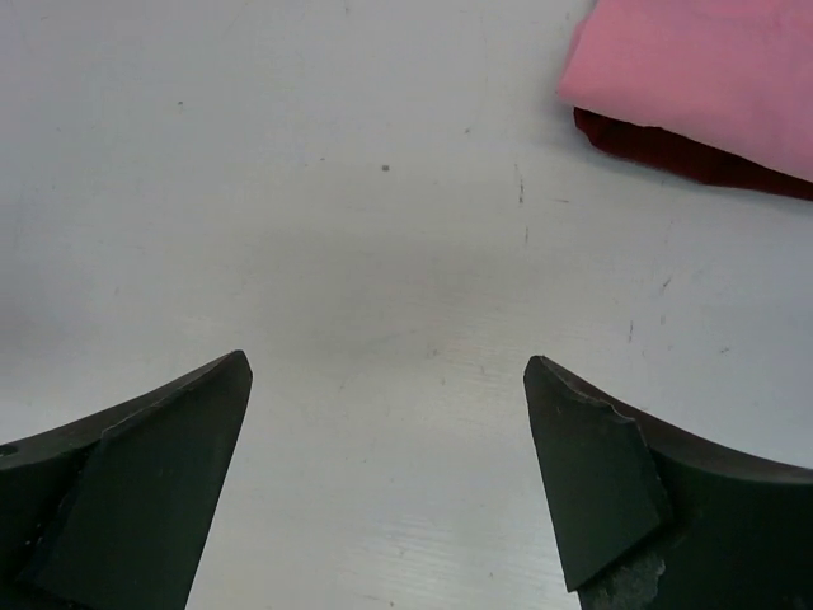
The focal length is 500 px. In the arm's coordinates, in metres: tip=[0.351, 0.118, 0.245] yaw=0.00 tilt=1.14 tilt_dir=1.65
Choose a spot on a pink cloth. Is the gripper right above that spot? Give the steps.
Pink cloth: at (715, 73)
Spot straight below the gripper: (447, 409)
Offset right in the image ≈ 0.181 m
Offset up in the image ≈ 0.208 m
Image right, in the arm's axes = (cos(yaw), sin(yaw)) = (cos(0.00), sin(0.00)) = (1.000, 0.000)
Image up, in the arm's axes = (-sin(yaw), cos(yaw)) = (0.000, 1.000)
Move = offset right · image right + offset up · image up = 0.181 · (1.000, 0.000) + 0.208 · (0.000, 1.000) = (0.181, 0.208) m
New position = tip + move = (0.351, 0.118) + (0.181, 0.208) = (0.532, 0.326) m
Length of the move = √(0.181² + 0.208²) = 0.276 m
Lined up (within 0.02 m)? 0.276 ≥ 0.02, so no
